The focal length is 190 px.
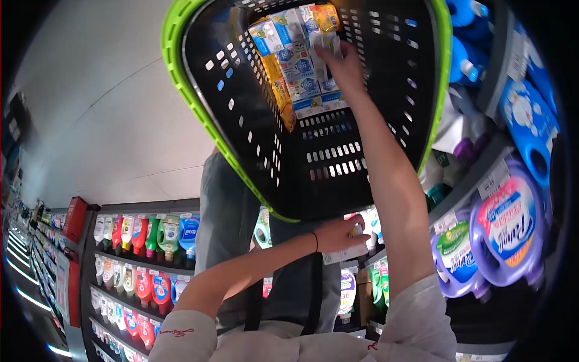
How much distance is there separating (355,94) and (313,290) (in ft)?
1.378

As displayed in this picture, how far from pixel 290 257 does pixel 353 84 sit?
12.93 inches

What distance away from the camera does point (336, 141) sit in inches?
20.68

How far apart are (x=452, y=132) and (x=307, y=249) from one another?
17.41 inches

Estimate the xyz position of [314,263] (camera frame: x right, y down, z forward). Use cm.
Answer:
(7.7, 19.5, 39.4)

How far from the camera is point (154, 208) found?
4.113 ft

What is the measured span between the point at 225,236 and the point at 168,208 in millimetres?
1162

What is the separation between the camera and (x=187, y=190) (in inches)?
41.21

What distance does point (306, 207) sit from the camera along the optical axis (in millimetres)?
486

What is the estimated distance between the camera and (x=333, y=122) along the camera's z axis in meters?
0.583

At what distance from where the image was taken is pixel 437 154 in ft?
1.650

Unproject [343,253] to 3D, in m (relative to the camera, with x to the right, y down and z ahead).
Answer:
(0.130, 0.155, 0.350)

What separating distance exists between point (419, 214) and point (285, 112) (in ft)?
1.547

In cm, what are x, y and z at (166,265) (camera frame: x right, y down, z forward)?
(-89.3, 66.6, 113.0)

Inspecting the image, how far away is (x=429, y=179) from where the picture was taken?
0.441 m

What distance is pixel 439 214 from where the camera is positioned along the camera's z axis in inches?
14.38

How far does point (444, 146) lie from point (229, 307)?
24.69 inches

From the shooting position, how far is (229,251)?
1.129 ft
